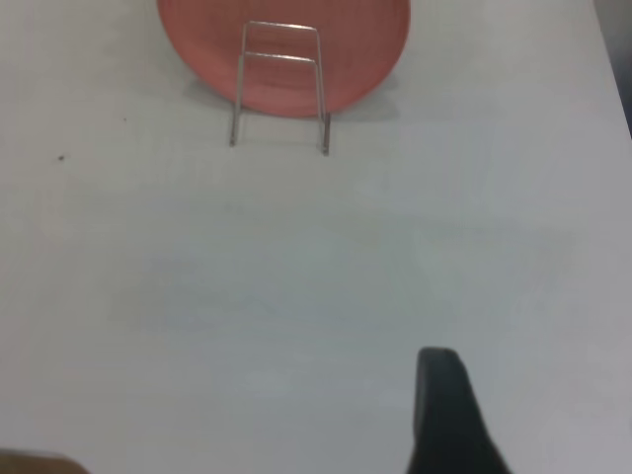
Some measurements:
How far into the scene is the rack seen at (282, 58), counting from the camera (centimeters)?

Approximately 54.0 centimeters.

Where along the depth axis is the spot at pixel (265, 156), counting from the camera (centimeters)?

53.2 centimeters from the camera.

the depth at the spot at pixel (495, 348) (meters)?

It's roughly 0.450 meters from the lens.

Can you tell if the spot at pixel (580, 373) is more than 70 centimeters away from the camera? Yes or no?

No.

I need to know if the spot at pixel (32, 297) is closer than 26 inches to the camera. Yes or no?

Yes.

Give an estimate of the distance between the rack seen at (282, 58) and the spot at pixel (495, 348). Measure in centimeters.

I'd say 30.6 centimeters.

